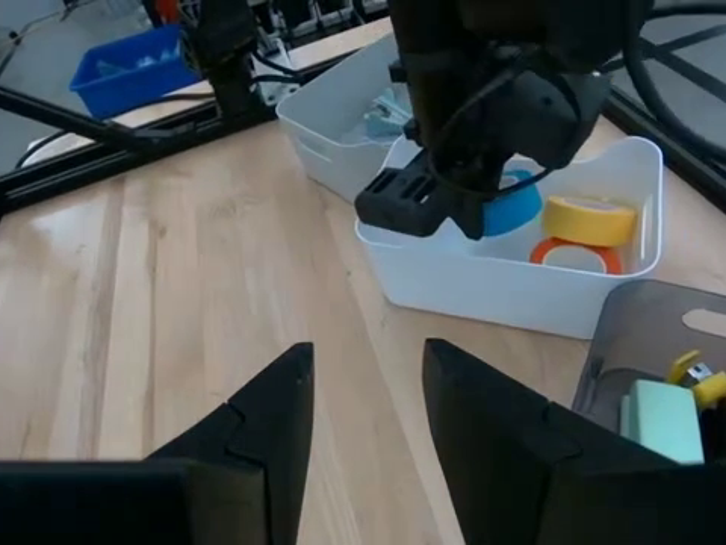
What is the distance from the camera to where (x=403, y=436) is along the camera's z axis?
13.33 inches

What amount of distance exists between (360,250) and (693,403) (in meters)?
0.272

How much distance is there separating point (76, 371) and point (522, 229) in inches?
16.54

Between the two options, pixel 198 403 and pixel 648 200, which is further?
pixel 198 403

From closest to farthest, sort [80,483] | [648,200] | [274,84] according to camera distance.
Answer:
[80,483] < [648,200] < [274,84]

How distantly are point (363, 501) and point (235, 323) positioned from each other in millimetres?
193

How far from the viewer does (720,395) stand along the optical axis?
11.32 inches

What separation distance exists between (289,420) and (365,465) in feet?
0.925

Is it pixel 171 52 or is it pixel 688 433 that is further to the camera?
pixel 171 52

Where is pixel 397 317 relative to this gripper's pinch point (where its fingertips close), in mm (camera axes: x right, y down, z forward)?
(26, 17, 294)

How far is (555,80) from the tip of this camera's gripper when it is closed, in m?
0.221

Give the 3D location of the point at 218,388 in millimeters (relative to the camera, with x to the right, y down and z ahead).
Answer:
(-118, 94, 389)

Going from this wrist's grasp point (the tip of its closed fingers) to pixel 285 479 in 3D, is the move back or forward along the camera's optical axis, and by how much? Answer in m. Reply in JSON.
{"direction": "back", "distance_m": 0.041}

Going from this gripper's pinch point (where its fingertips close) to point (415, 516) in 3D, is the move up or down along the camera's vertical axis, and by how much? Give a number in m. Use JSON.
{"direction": "down", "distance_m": 0.131}

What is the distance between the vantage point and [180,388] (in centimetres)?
39.5

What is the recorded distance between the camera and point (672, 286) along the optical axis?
11.28 inches

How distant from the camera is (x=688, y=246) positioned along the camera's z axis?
15.71 inches

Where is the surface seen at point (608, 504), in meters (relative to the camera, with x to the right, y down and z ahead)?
(0.024, 0.023, 0.050)

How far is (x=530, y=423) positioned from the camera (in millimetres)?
69

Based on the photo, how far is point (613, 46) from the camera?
22.4cm

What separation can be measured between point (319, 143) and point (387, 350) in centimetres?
20.8

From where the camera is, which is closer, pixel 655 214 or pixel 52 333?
pixel 655 214

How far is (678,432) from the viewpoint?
0.267 meters

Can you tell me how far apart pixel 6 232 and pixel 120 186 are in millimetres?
159

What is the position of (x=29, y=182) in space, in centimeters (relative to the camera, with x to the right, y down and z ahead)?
(-46.1, -12.5, 63.4)

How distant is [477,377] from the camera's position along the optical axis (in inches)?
3.38

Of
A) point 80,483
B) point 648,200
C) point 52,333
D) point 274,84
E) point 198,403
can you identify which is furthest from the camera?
point 274,84
